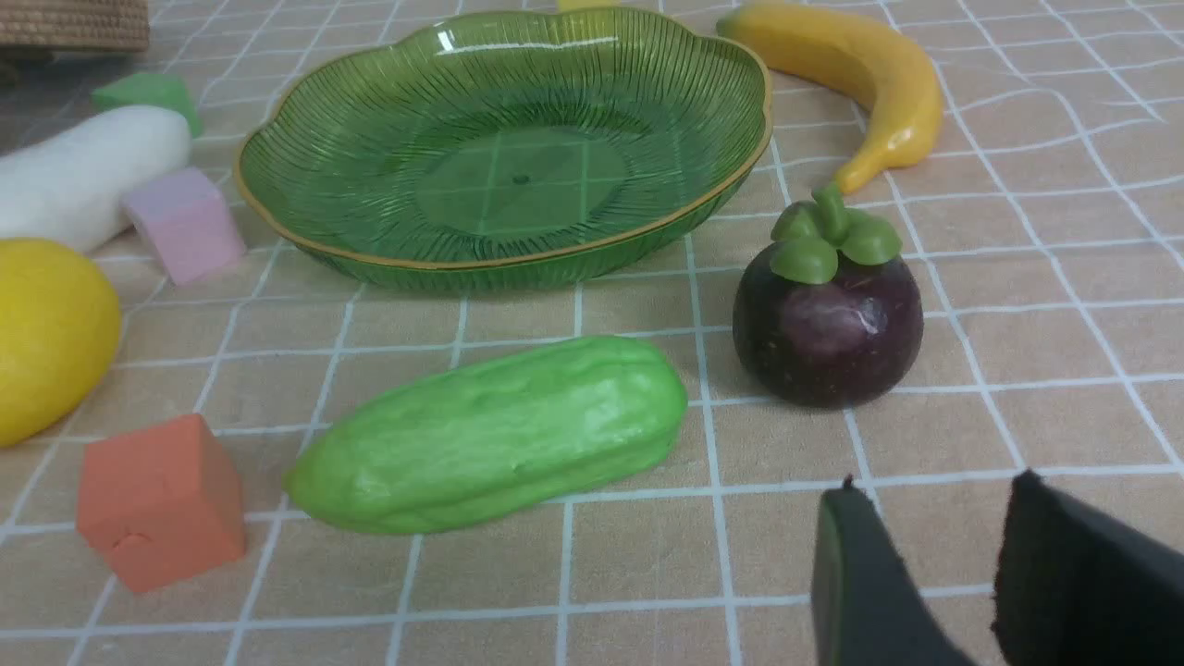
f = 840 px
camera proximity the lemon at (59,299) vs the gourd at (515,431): The gourd
